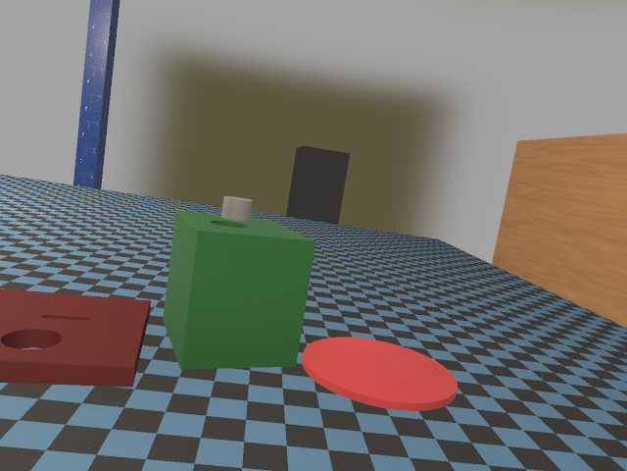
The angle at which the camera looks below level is 8 degrees.
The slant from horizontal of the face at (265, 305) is 90 degrees.
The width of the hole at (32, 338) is 2.5cm.
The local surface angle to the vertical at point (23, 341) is 0 degrees.
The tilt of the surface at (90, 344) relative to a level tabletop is 0 degrees.
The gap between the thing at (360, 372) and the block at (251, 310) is 0.4cm.
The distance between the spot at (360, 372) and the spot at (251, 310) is 6.7cm.
